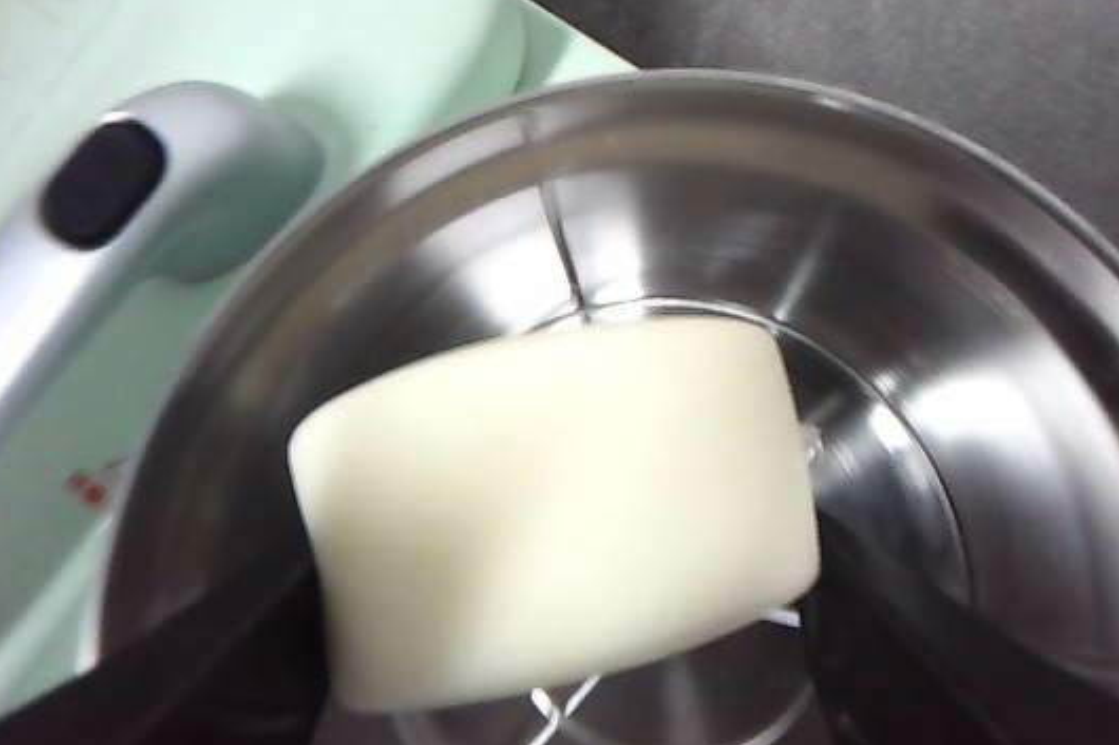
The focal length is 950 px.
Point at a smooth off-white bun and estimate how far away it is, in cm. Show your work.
Position in the image: (562, 541)
Edge pixels: (315, 555), (808, 456)
Apparent size = √((808 - 315)² + (555 - 456)²) = 503 px
Physical size ≈ 5.9 cm
Distance = focal length × physical size / apparent size = 950 × 5.9 / 503 = 11.1 cm
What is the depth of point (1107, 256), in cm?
11.8
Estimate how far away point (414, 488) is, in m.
0.107
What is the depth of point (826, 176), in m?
0.136
